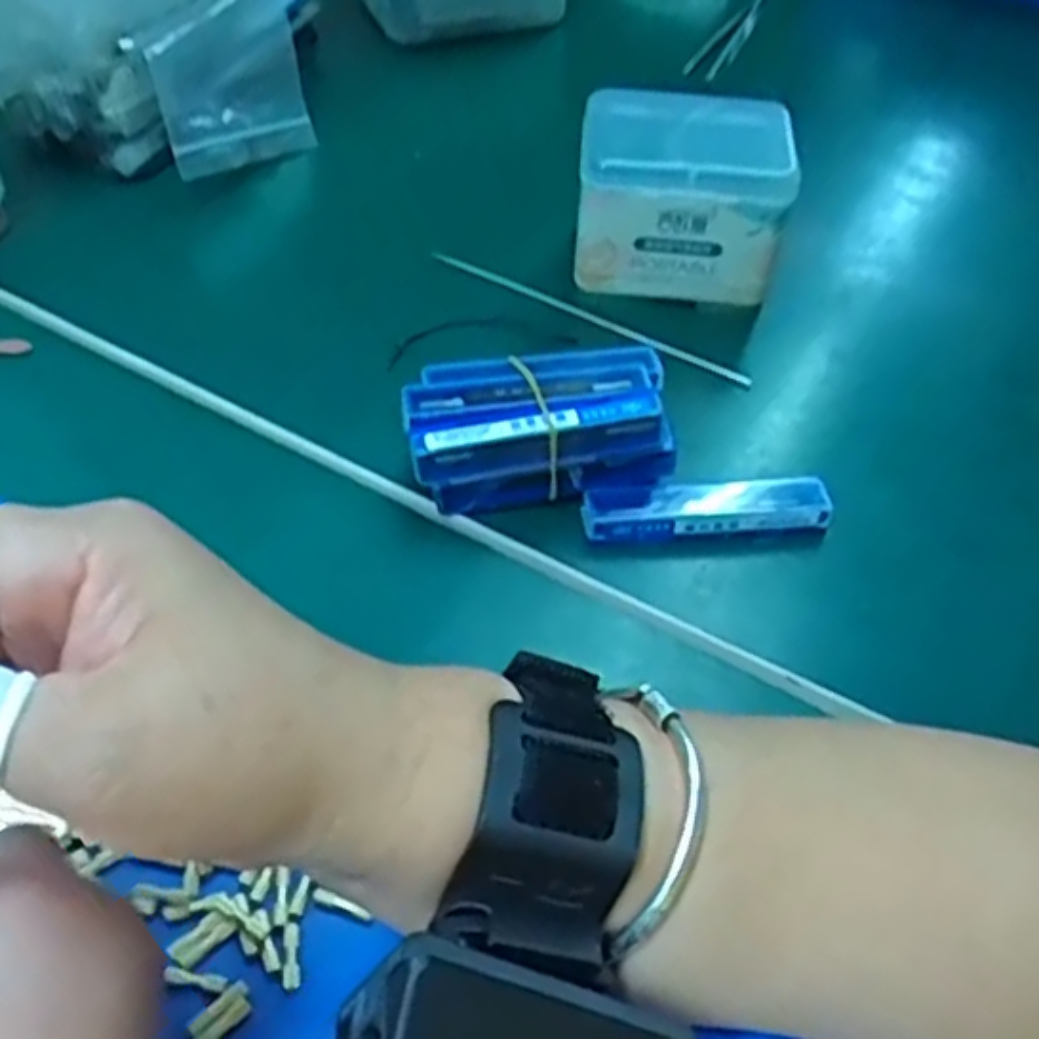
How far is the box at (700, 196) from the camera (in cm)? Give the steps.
Opposite edges: (579, 193), (798, 193)
Actual size ≈ 9.7 cm
Size in pixels = 798 - 579 = 219 px
Focal length ≈ 1080 px
Depth = focal length × actual size / size in pixels = 1080 × 9.7 / 219 = 47.8 cm
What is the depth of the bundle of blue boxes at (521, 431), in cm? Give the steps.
Opposite edges: (409, 446), (664, 410)
Actual size ≈ 9.5 cm
Size in pixels = √((664 - 409)² + (446 - 410)²) = 258 px
Depth = focal length × actual size / size in pixels = 1080 × 9.5 / 258 = 39.8 cm
